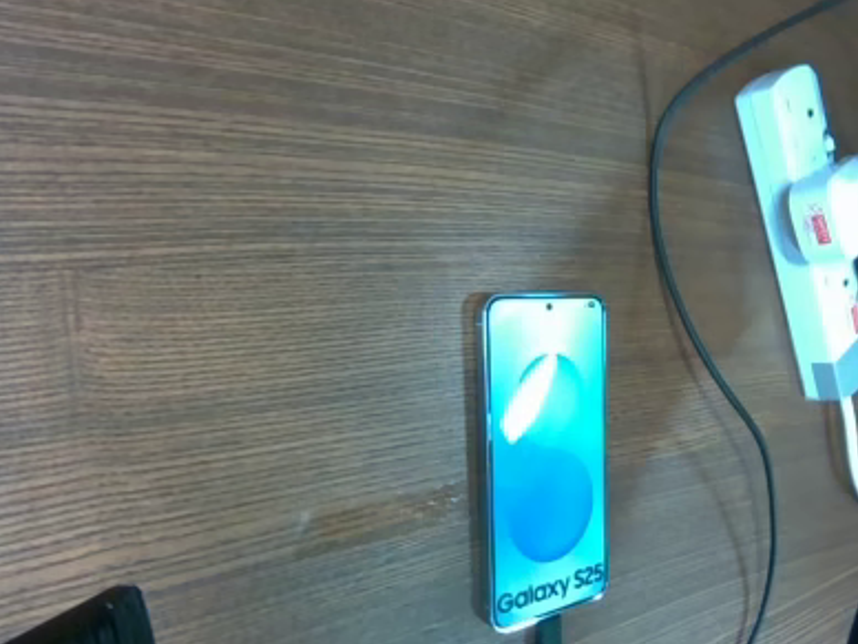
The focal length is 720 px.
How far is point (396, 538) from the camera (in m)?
0.287
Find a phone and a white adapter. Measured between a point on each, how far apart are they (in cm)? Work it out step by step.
Phone: pixel (545, 328), depth ≈ 31.8 cm
White adapter: pixel (801, 180), depth ≈ 40.7 cm
Offset in the image plane ≈ 17.6 cm
Depth offset = 40.7 - 31.8 = 8.9 cm
Total distance = sqrt(offset in the image plane^2 + depth offset^2) = sqrt(17.6^2 + 8.9^2) = 19.7 cm
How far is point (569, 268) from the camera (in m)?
0.338
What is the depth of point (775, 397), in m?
0.453
